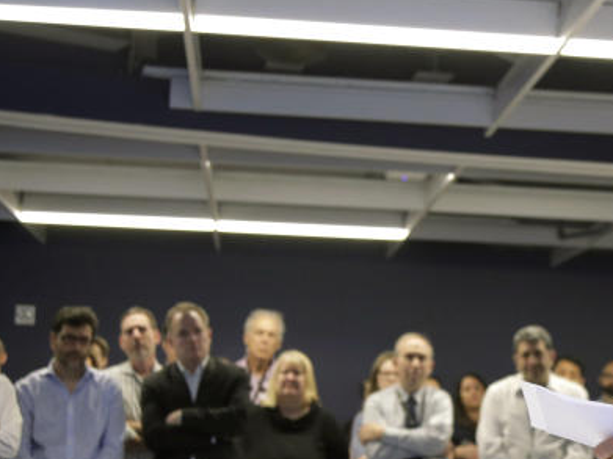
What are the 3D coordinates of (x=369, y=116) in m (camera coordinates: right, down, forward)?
(0.31, -0.54, 5.93)

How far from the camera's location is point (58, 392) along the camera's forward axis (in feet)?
14.8

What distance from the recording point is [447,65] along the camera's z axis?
5.93m

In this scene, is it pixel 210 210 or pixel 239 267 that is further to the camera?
pixel 239 267

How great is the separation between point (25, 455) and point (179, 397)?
24.8 inches

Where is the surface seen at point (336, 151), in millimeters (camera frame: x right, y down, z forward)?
(153, -392, 6169)

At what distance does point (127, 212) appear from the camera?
26.9ft

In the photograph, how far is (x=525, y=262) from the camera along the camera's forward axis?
9.93 meters

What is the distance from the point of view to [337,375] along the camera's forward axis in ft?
31.2

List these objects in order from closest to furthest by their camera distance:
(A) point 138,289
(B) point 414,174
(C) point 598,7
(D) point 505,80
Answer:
(C) point 598,7 → (D) point 505,80 → (B) point 414,174 → (A) point 138,289

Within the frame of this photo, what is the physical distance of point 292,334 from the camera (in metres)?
9.56

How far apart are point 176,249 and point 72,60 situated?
3675mm

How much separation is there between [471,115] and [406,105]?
12.4 inches

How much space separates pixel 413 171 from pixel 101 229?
3489mm

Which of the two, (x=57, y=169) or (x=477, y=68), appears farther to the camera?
(x=57, y=169)

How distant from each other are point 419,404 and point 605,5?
6.56ft

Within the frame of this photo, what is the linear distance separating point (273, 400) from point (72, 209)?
3234 millimetres

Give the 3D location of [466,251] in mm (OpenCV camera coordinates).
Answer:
(1299, 176, 9841)

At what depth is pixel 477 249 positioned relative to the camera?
9.86 m

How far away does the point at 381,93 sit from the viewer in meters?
5.97

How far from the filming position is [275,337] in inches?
216

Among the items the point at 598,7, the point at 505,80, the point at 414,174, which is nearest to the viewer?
the point at 598,7

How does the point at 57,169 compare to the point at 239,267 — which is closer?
the point at 57,169
